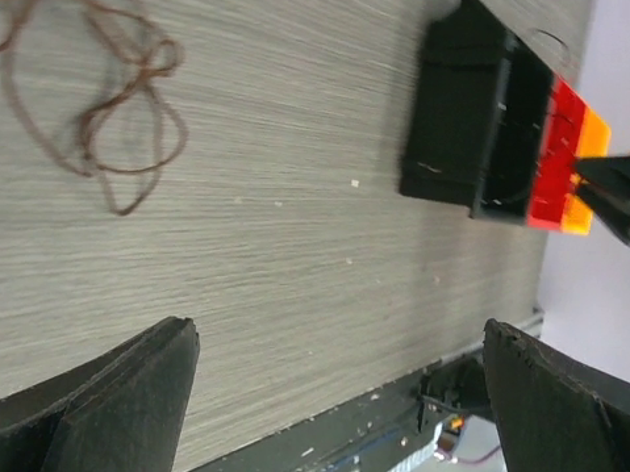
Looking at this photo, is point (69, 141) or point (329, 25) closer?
point (69, 141)

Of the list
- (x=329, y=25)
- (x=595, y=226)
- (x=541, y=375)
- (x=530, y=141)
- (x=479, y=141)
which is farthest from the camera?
(x=595, y=226)

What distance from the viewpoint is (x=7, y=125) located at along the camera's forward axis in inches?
8.72

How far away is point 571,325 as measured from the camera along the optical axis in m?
0.82

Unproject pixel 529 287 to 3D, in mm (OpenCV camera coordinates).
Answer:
(331, 79, 771)

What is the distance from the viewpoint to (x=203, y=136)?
0.958ft

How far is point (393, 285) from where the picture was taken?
0.47 meters

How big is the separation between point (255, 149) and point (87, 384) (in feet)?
0.79

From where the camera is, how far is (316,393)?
0.41 meters

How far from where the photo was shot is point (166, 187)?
281 millimetres

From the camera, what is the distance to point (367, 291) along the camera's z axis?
1.443 feet

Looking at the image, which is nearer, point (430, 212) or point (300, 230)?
point (300, 230)

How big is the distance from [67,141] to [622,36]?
0.81 m

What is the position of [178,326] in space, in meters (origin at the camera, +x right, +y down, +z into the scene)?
(-0.035, 0.024, 0.135)

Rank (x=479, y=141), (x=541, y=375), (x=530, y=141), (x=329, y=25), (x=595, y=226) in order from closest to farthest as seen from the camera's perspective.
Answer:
(x=541, y=375), (x=329, y=25), (x=479, y=141), (x=530, y=141), (x=595, y=226)

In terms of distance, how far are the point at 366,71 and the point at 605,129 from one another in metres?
0.42

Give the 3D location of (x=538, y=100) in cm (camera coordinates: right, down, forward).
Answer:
(20.6, -12.5, 46.7)

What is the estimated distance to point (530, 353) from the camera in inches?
4.22

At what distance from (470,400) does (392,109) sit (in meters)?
0.36

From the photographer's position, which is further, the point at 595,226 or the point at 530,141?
the point at 595,226

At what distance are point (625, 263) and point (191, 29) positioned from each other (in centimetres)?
74.5

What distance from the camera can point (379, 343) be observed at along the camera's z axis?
1.545ft

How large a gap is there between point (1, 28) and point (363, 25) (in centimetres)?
23.5
